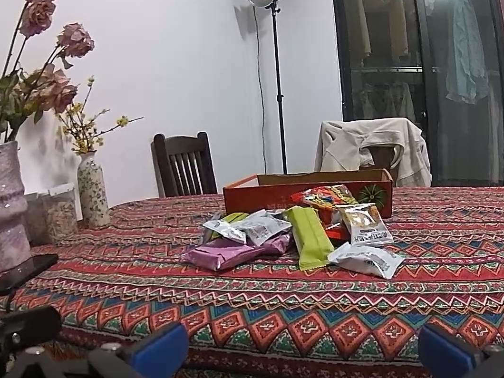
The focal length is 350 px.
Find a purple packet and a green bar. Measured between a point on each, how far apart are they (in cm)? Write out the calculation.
Purple packet: pixel (232, 253), depth ≈ 43.8 cm
Green bar: pixel (311, 241), depth ≈ 44.9 cm
Offset across the image ≈ 9.9 cm
Depth offset = 44.9 - 43.8 = 1.1 cm
Total distance = sqrt(offset across the image^2 + depth offset^2) = sqrt(9.9^2 + 1.1^2) = 10.0 cm
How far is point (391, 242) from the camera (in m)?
0.493
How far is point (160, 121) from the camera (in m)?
1.226
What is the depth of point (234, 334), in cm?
29.2
